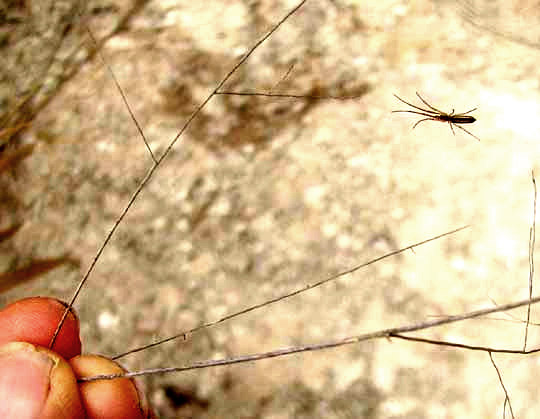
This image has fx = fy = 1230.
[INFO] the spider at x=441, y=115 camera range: 0.31 m.
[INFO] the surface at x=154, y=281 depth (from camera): 0.30 m.
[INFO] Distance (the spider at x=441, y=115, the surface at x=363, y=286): 0.05 m.
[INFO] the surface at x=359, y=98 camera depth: 0.32 m.
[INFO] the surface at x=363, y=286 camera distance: 0.29 m.
